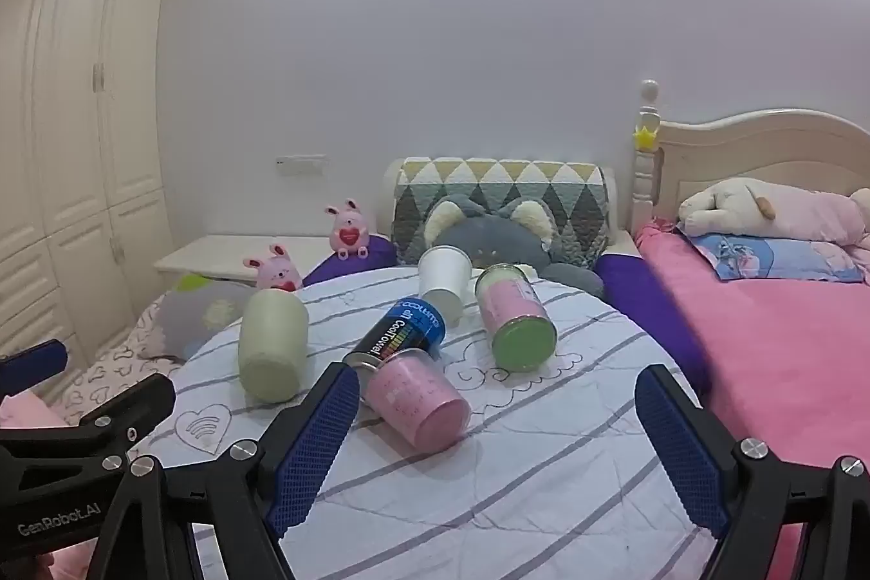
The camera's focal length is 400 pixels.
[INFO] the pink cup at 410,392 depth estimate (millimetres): 282
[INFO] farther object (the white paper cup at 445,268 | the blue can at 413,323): white paper cup
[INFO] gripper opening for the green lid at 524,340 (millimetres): 64
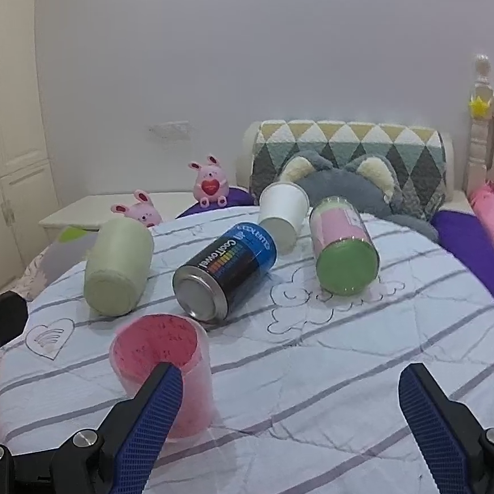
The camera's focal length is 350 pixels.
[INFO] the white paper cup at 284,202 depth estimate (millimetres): 457
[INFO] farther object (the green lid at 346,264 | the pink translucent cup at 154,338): green lid
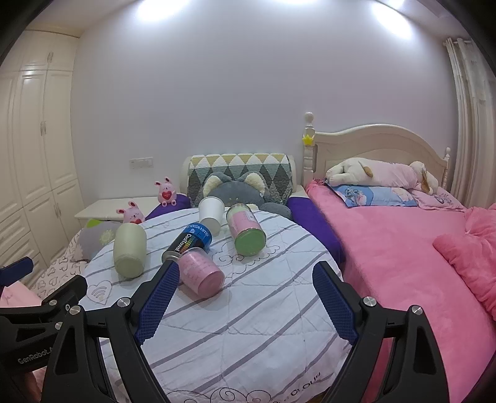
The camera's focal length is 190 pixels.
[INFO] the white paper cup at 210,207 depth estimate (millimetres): 480
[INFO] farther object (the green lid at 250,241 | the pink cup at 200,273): green lid
